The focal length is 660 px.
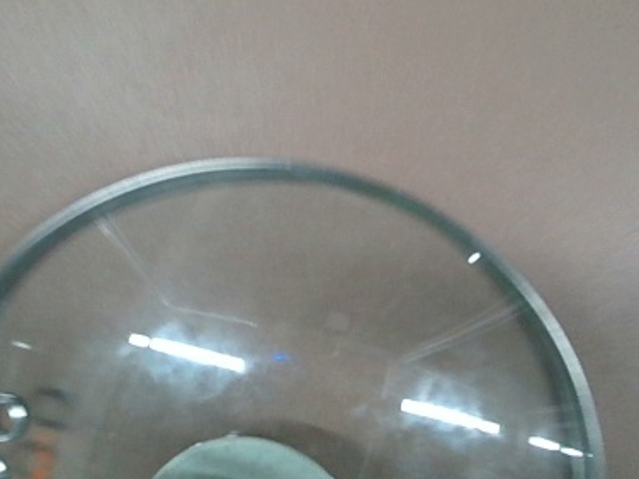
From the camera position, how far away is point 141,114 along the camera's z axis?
0.22 m

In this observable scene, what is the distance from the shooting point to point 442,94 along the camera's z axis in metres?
0.22

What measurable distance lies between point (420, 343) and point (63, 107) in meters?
0.14

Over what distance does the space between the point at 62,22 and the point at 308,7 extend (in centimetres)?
8.0

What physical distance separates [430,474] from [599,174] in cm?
11.8

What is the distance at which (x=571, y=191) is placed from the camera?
8.73 inches

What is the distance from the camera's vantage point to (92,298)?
0.22m

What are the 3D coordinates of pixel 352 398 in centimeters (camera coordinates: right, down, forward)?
(1.1, 5.5, 22.5)

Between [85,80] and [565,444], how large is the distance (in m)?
0.20

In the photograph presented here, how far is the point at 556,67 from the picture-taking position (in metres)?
0.22

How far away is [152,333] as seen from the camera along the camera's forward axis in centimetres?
22.4

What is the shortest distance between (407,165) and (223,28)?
2.95 inches

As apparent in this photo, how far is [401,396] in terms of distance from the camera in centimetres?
22.5

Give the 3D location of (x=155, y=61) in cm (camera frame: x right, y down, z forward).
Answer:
(-5.3, -5.8, 21.9)

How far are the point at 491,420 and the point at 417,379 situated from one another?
0.03 metres

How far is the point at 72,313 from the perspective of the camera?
0.732ft

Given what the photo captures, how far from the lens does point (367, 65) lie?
22.0 centimetres

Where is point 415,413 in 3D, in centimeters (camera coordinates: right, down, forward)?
(3.3, 6.1, 22.5)
